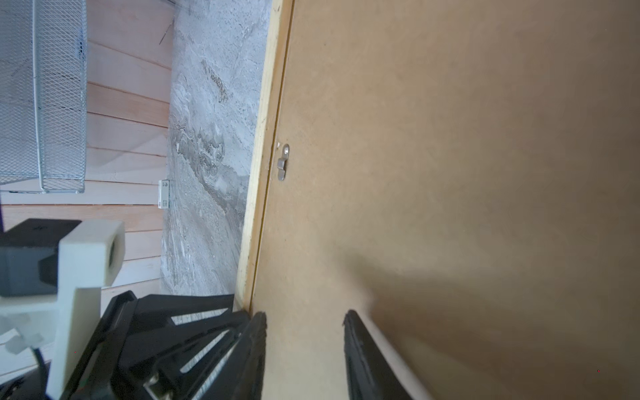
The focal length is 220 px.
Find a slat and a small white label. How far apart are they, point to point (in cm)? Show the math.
Slat: pixel (107, 102), depth ≈ 47.5 cm
Small white label: pixel (163, 184), depth ≈ 46.7 cm
Gap in the image plane ≈ 20.5 cm
Depth gap = 47.5 − 46.7 = 0.8 cm
Straight-line distance = √(gap in the image plane² + depth gap²) = √(20.5² + 0.8²) = 20.5 cm
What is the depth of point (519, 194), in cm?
6.0
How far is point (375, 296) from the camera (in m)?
0.10
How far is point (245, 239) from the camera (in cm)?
18.4
